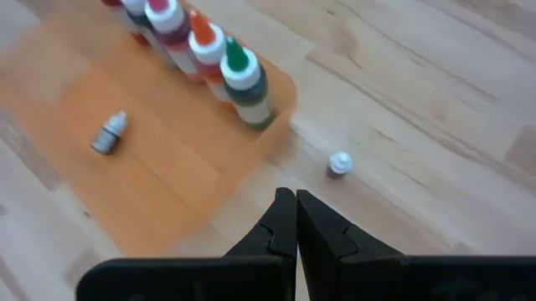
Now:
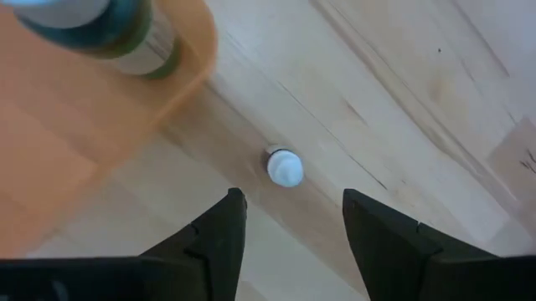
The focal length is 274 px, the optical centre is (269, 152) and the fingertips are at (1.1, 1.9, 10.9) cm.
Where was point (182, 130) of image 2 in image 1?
[278, 157]
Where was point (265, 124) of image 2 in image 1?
[326, 149]
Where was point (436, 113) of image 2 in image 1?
[446, 130]
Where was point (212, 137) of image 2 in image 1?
[295, 159]
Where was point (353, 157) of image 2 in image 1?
[392, 165]
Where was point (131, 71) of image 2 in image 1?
[250, 120]
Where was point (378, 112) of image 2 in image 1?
[402, 134]
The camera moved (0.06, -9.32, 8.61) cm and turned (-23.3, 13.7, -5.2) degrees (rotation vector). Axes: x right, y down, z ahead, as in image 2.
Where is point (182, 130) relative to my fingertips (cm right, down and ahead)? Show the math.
Match in image 1: (278, 157)
Lens distortion: small
Without the rotation = (278, 157) rotated by (23.3, -13.7, 5.2) degrees = (214, 36)
Disparity in y = 36 − 130 = -94 px
Pixels from centre = 36 − 152 = -116 px
Depth = (focal length × move down − pixels from centre × move ahead) ÷ disparity = (274 × (-9.32) − (-116) × 8.61) ÷ (-94) = (-2553.68 − (-998.76)) ÷ (-94) = -1554.92 ÷ (-94) = 16.5 cm
Right of the camera = (x − centre x) × depth ÷ focal length = (182 − 269) × 16.5 ÷ 274 = -5.2 cm
Down from the camera = (y − centre y) × depth ÷ focal length = (130 − 152) × 16.5 ÷ 274 = -1.3 cm
Offset = (right, down, depth) − fingertips = (-5.2, -1.3, 16.5) − (1.1, 1.9, 10.9) = (-6.3, -3.2, 5.6) cm
Would closing now pinch that exact spot? no
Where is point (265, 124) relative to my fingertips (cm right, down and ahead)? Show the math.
Match in image 1: (326, 149)
Lens distortion: small
Without the rotation = (326, 149) rotated by (23.3, -13.7, 5.2) degrees = (266, 34)
Disparity in y = 34 − 124 = -90 px
Pixels from centre = 34 − 152 = -118 px
Depth = (focal length × move down − pixels from centre × move ahead) ÷ disparity = (274 × (-9.32) − (-118) × 8.61) ÷ (-90) = (-2553.68 − (-1015.98)) ÷ (-90) = -1537.7 ÷ (-90) = 17.1 cm
Right of the camera = (x − centre x) × depth ÷ focal length = (265 − 269) × 17.1 ÷ 274 = -0.2 cm
Down from the camera = (y − centre y) × depth ÷ focal length = (124 − 152) × 17.1 ÷ 274 = -1.7 cm
Offset = (right, down, depth) − fingertips = (-0.2, -1.7, 17.1) − (1.1, 1.9, 10.9) = (-1.3, -3.6, 6.2) cm
Would closing now pinch that exact spot? no
